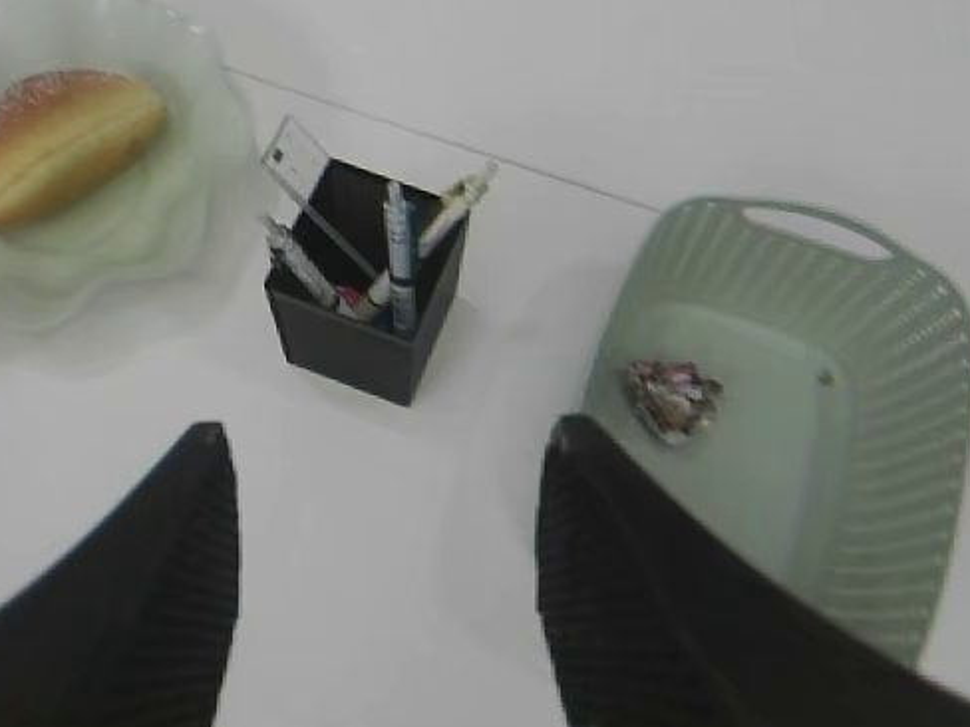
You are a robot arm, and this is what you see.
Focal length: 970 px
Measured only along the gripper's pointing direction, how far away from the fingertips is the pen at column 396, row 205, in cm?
Roughly 28.4cm.
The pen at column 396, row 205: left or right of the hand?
Right.
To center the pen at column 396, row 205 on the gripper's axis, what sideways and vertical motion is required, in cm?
Right by 1.1cm, down by 8.4cm.
